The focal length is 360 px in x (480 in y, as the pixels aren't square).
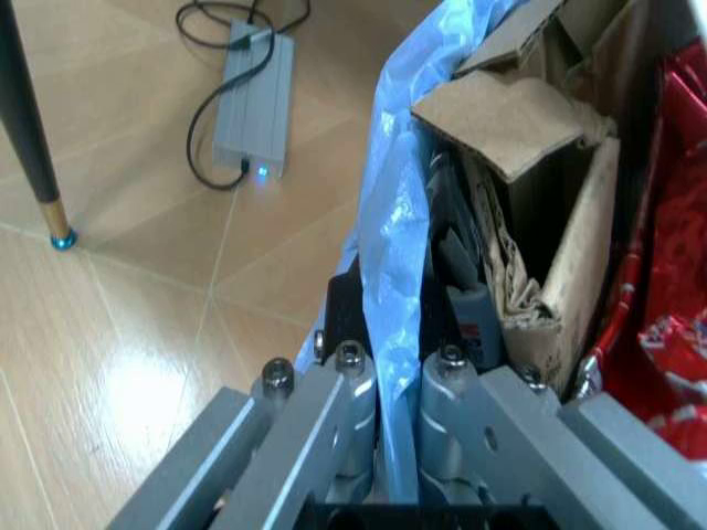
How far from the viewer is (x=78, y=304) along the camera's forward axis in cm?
54.1

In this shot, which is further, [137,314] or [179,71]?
[179,71]

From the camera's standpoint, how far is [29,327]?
51.1 cm

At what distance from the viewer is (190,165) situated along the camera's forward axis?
65.1 cm

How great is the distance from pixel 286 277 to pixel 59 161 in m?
0.400

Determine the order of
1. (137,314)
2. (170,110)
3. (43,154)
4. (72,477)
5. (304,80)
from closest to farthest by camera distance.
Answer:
(43,154) → (72,477) → (137,314) → (170,110) → (304,80)

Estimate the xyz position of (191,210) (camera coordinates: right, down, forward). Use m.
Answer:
(-0.281, -0.077, 0.635)

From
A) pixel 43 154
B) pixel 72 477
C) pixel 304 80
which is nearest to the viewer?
pixel 43 154

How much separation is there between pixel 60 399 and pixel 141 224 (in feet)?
0.743

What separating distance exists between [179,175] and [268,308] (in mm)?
246

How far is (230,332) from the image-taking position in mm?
600

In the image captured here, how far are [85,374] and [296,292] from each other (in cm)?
33.1

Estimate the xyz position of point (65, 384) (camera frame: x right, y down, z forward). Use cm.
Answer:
(-40.7, 12.6, 50.8)

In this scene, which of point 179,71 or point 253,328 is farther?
point 179,71

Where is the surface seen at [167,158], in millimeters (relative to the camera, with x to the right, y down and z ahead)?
(-330, -149, 645)

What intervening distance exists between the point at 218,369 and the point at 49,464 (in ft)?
0.753

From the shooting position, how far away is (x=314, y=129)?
76.5 centimetres

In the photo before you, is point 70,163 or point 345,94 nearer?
point 70,163

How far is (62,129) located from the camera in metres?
0.601

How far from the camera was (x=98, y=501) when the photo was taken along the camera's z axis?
0.484 meters

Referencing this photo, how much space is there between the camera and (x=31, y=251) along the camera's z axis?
1.759ft

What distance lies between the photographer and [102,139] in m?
0.616

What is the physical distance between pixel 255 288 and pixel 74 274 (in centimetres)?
27.5
